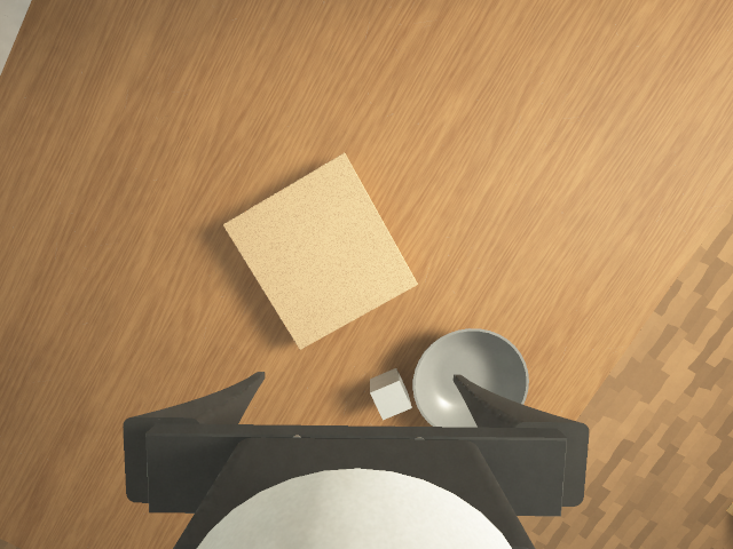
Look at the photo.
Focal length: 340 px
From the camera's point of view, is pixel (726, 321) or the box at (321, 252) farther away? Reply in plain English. In this photo, of the box at (321, 252) and pixel (726, 321), the more distant one is pixel (726, 321).
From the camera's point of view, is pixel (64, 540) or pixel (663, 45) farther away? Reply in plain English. In this photo, of pixel (663, 45) and pixel (64, 540), the more distant one is pixel (64, 540).
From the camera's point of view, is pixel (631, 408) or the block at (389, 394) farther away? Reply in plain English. In this photo, of the block at (389, 394) and pixel (631, 408), the more distant one is pixel (631, 408).
